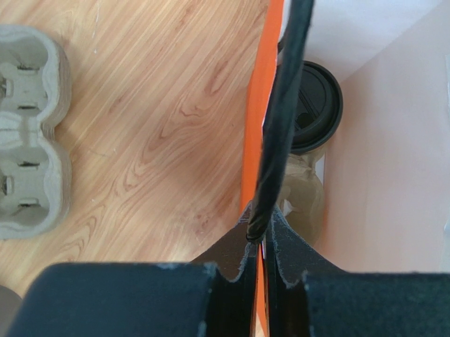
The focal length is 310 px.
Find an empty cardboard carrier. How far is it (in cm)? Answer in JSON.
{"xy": [13, 133], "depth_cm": 29.7}
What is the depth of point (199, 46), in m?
0.39
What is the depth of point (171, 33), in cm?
38.6
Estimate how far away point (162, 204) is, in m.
0.38
